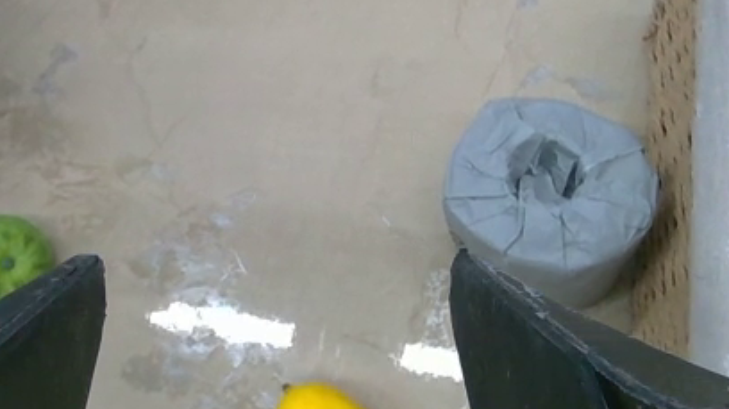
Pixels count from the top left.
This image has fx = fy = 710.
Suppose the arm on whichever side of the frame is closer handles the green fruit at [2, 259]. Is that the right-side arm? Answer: No.
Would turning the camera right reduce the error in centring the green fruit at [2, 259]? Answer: No.
